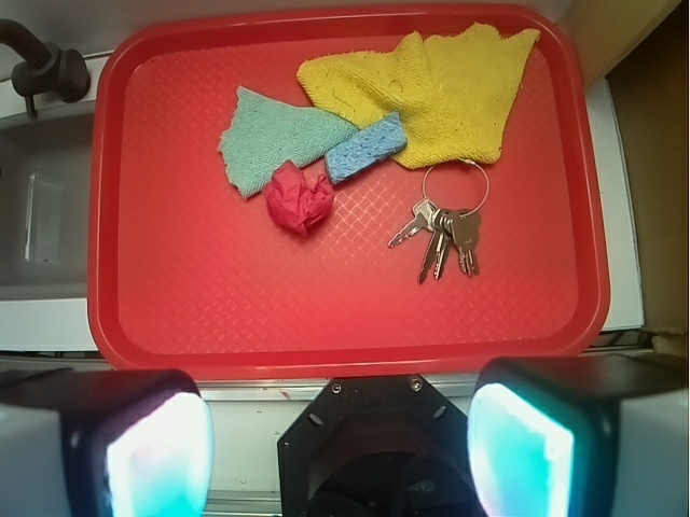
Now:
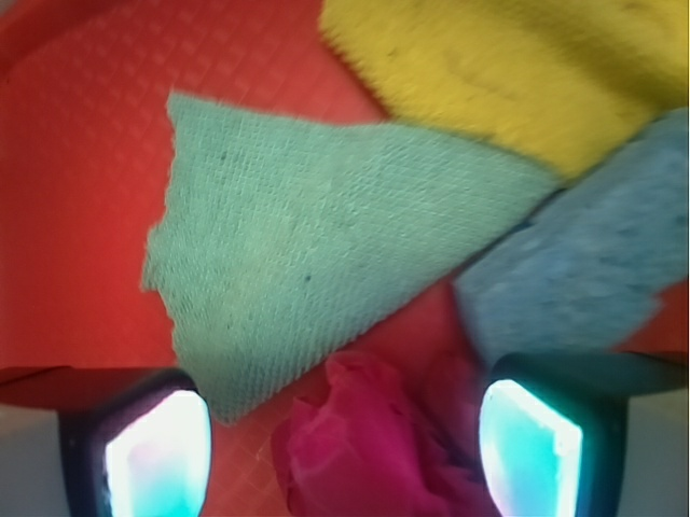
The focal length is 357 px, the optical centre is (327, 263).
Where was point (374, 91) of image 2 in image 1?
[310, 97]
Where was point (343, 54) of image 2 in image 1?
[302, 85]
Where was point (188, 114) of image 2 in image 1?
[244, 94]
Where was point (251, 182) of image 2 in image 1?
[265, 120]
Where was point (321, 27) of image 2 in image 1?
[297, 75]
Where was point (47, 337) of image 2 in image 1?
[160, 171]
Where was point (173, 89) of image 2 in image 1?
[240, 85]
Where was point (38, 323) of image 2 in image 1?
[156, 165]
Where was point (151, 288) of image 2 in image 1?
[220, 152]
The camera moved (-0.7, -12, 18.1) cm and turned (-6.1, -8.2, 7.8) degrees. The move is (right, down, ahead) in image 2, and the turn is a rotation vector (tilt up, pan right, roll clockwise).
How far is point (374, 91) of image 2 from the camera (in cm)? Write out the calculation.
In image 1: (310, 97)
Lens distortion: small
Without the rotation = (310, 97) rotated by (6.1, 8.2, -7.8) degrees = (335, 49)
Parallax in y = 49 − 91 = -42 px
Pixels from centre = 49 − 263 = -214 px
Depth = (focal length × move down − pixels from centre × move ahead) ÷ parallax = (357 × (-12) − (-214) × 18.1) ÷ (-42) = (-4284 − (-3873.4)) ÷ (-42) = -410.6 ÷ (-42) = 9.8 cm
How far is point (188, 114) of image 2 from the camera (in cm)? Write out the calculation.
In image 1: (244, 94)
Lens distortion: small
Without the rotation = (244, 94) rotated by (6.1, 8.2, -7.8) degrees = (268, 61)
Parallax in x = 268 − 188 = 80 px
Pixels from centre = 268 − 327 = -59 px
Depth = (focal length × move right − pixels from centre × move ahead) ÷ parallax = (357 × (-0.7) − (-59) × 18.1) ÷ 80 = (-249.9 − (-1067.9)) ÷ 80 = 818 ÷ 80 = 10.2 cm
